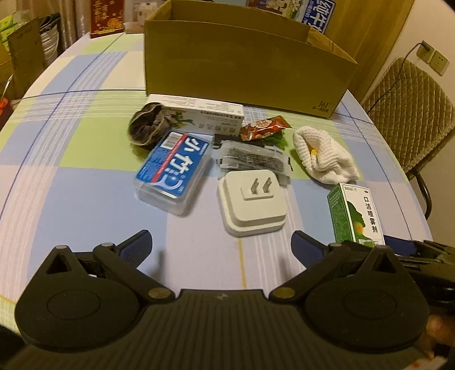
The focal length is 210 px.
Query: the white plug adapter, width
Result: approximately 0.064 m
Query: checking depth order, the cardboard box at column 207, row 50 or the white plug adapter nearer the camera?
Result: the white plug adapter
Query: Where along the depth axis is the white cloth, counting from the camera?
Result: approximately 0.238 m
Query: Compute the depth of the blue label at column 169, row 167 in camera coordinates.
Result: approximately 0.199 m
